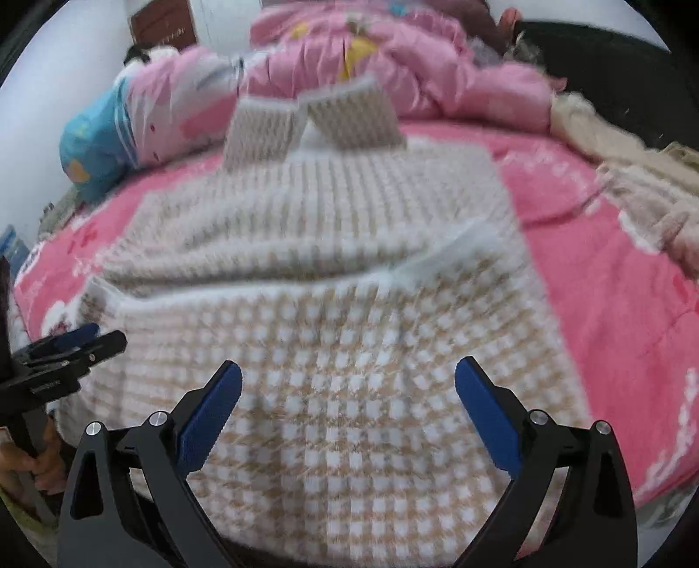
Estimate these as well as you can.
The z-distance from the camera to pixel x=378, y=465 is 11.2 cm.
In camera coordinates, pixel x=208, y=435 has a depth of 7.2 cm.
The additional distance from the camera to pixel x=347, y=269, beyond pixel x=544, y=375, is 5.1 cm.
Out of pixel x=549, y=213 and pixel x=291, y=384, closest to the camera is pixel x=291, y=384.
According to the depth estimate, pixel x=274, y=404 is 12.8 cm from the camera.
